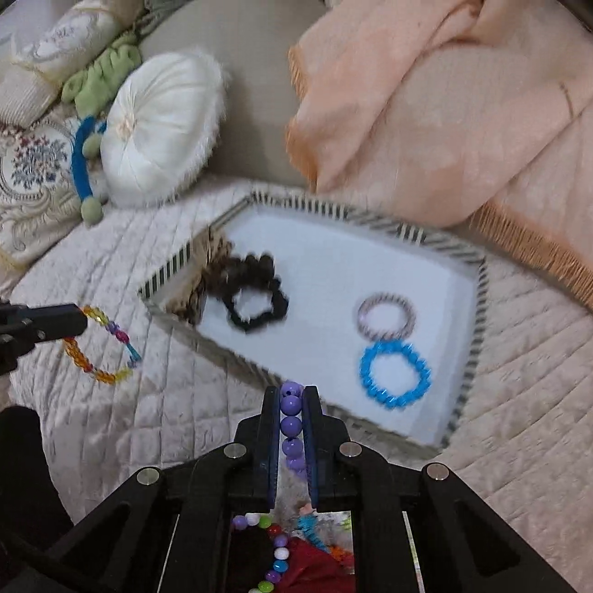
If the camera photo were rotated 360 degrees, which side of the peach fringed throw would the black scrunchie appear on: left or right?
left
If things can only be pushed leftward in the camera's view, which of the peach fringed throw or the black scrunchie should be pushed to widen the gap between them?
the black scrunchie
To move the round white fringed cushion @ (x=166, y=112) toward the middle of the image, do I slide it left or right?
right
